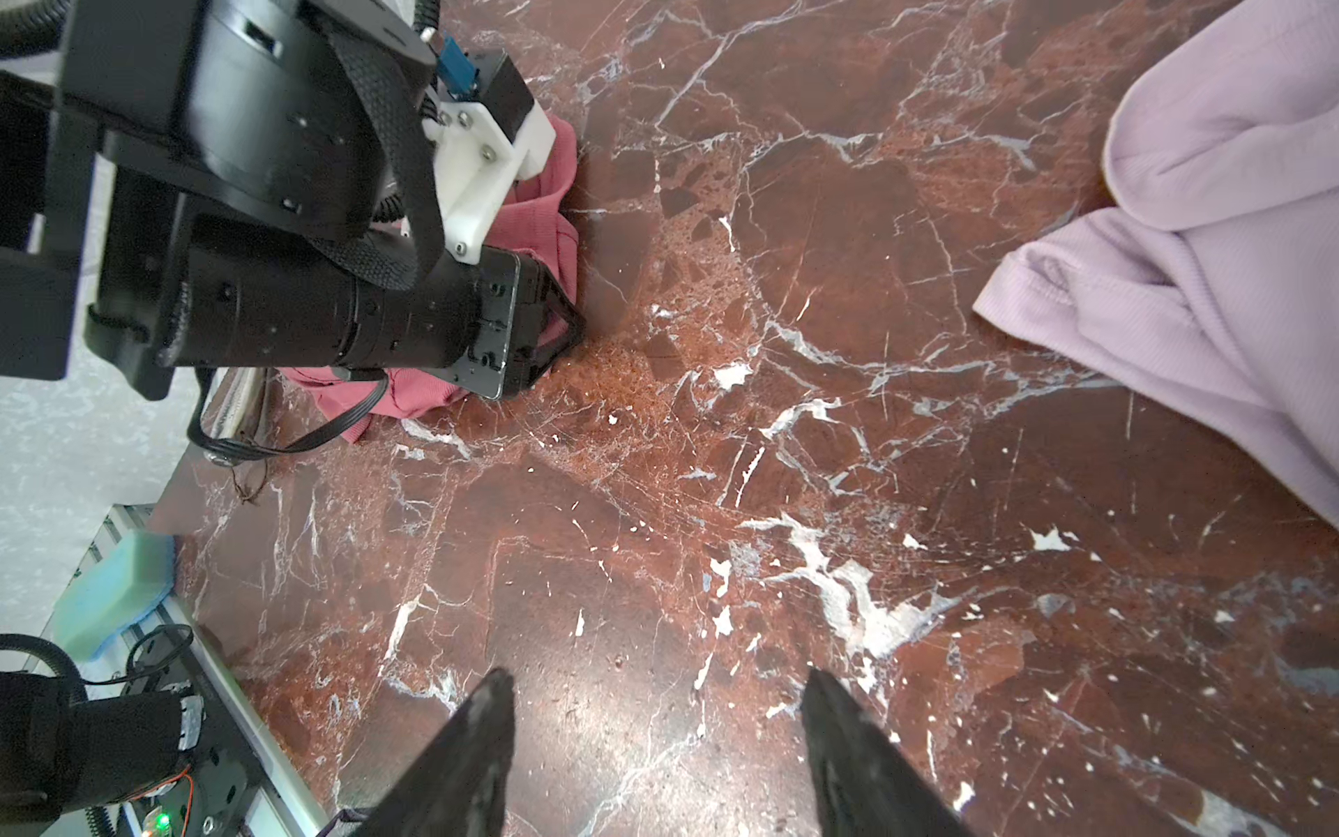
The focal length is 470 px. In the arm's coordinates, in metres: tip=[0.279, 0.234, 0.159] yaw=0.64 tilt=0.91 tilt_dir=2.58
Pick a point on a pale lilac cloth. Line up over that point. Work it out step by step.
Pale lilac cloth: at (1183, 289)
Going straight down, the gripper lands at: (782, 641)
Gap right in the image ≈ 0.168 m
Gap up in the image ≈ 0.120 m
Image right, in the arm's axes = (cos(yaw), sin(yaw)) = (cos(0.64), sin(0.64)) = (0.802, 0.597)
Image up, in the arm's axes = (-sin(yaw), cos(yaw)) = (-0.597, 0.802)
Move = gap right × image right + gap up × image up = 0.168 × (0.802, 0.597) + 0.120 × (-0.597, 0.802) = (0.063, 0.197) m
Goal = tip + move = (0.279, 0.234) + (0.063, 0.197) = (0.342, 0.431) m
Length of the move = √(0.063² + 0.197²) = 0.207 m
Lined up before moving (within 0.02 m)? 0.207 ≥ 0.02, so no
